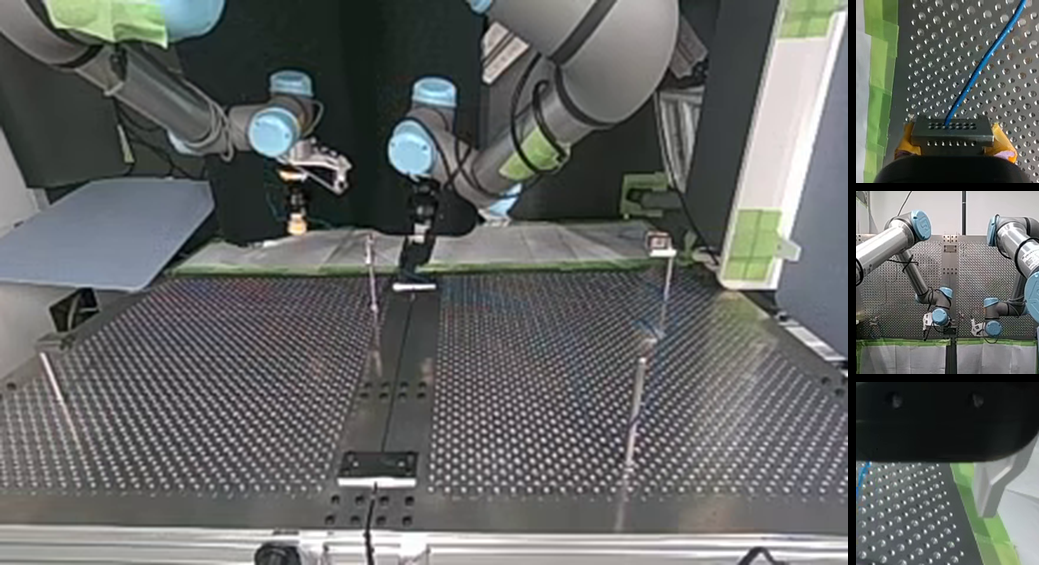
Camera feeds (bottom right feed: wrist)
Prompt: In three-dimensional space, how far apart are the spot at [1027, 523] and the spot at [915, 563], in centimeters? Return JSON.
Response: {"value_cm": 20.8}

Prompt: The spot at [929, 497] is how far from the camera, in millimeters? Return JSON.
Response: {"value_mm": 445}

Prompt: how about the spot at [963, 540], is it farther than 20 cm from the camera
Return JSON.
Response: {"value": true}

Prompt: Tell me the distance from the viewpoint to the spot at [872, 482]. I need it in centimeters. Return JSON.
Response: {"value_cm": 41.5}

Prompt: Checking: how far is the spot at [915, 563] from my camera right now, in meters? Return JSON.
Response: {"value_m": 0.347}

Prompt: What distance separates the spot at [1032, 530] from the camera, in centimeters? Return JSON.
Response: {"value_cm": 49.5}

